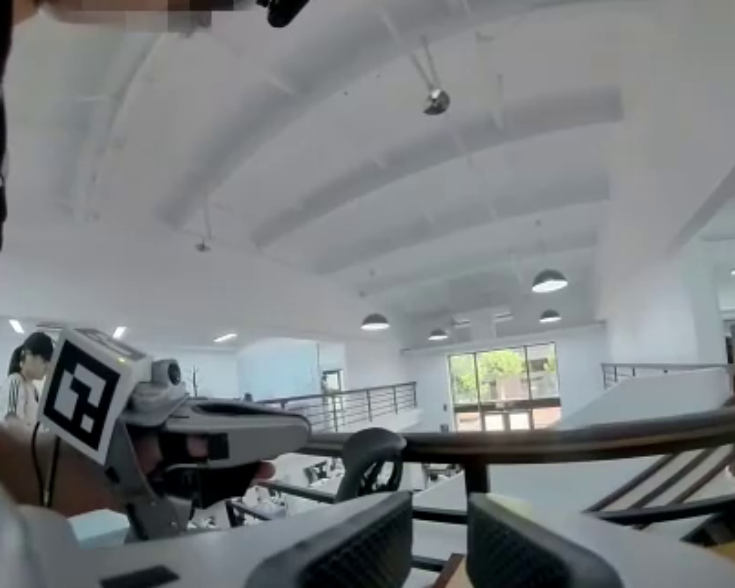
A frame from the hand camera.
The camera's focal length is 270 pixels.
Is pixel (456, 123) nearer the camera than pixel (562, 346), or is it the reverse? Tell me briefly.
Pixel (456, 123), by the look of it.

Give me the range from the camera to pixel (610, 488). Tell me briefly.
About 3 feet.

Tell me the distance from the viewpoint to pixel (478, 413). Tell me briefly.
Roughly 17 feet.

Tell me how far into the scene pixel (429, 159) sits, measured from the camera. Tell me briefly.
10 feet, roughly.

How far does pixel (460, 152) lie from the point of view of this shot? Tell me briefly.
10 feet or so.

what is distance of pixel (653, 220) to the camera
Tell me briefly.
Around 6 feet.

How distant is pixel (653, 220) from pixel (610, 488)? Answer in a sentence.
It's about 8 feet.

